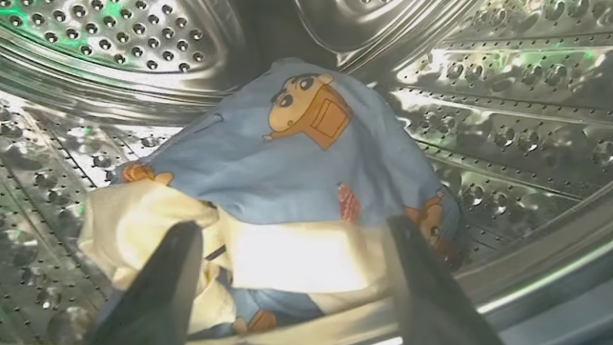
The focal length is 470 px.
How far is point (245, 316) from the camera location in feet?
0.683

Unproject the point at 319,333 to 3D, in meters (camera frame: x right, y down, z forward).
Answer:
(0.005, 0.067, 0.195)

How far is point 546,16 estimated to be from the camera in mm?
261

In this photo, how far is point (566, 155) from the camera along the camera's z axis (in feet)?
0.739

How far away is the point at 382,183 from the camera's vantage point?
0.232 m

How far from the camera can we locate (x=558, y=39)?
0.251 meters

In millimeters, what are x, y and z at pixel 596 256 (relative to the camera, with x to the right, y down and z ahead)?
(87, 26, 140)

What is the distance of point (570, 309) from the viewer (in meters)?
0.140

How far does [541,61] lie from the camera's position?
25.7 cm

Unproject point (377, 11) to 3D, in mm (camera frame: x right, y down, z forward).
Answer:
(51, -117, 332)

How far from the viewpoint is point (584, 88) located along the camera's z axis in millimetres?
230

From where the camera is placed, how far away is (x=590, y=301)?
0.443 ft
